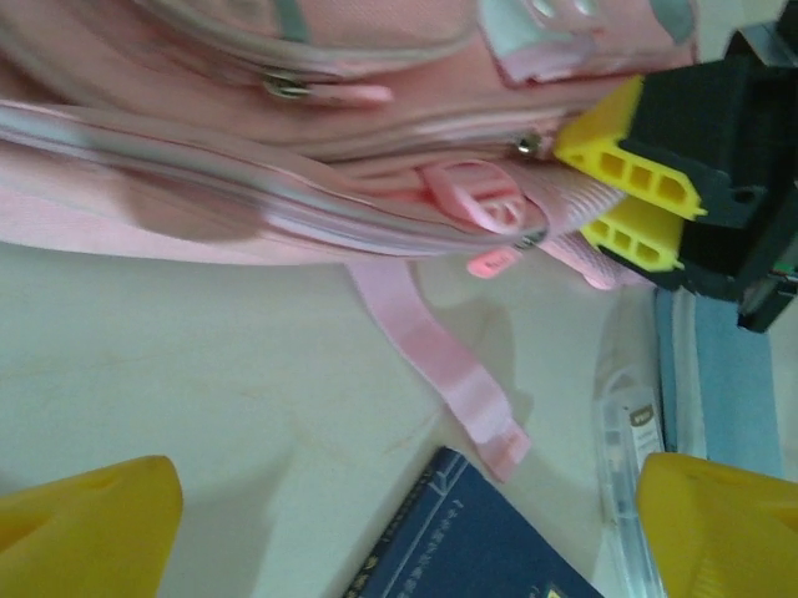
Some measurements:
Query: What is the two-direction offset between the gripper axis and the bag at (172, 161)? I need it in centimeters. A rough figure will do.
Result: left by 6 centimeters, up by 5 centimeters
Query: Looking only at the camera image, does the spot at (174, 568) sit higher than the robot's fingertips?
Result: no
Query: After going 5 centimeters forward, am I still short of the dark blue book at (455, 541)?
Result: yes
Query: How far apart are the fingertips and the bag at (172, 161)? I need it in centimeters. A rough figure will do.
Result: about 9 centimeters
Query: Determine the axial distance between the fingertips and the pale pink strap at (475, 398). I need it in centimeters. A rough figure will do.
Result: about 12 centimeters
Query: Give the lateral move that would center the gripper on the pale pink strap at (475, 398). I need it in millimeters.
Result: right by 33 millimeters
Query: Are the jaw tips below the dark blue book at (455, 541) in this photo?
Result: no
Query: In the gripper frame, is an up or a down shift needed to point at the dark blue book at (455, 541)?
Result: down
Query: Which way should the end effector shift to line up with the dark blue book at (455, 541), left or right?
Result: right
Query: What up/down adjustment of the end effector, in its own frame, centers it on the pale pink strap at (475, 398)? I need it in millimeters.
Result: down by 70 millimeters
